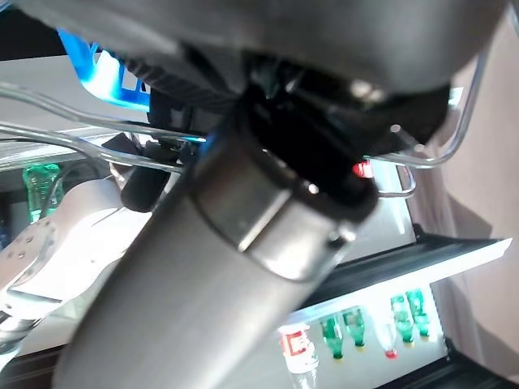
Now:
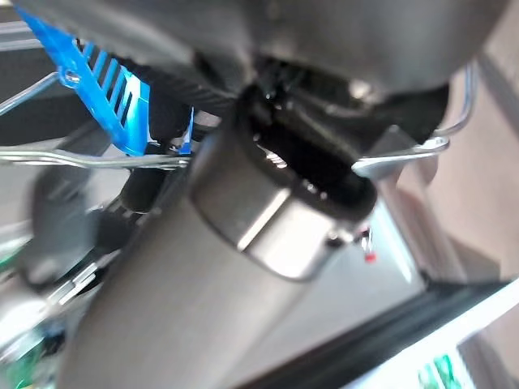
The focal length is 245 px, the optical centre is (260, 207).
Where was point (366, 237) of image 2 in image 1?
hidden
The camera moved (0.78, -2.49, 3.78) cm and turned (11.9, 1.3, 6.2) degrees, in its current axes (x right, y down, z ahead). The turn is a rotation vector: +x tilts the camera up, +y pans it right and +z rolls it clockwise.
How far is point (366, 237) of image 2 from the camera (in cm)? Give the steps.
Same point in image 1: hidden, so can't triangulate
Estimated depth ~ 57.0 cm
